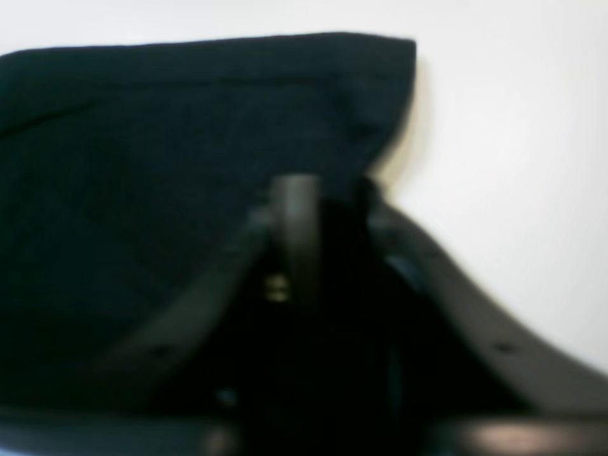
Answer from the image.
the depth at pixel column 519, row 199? 10.6 cm, roughly.
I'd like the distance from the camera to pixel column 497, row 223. About 10.7 cm.
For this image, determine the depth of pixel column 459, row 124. Maybe 11.3 cm.
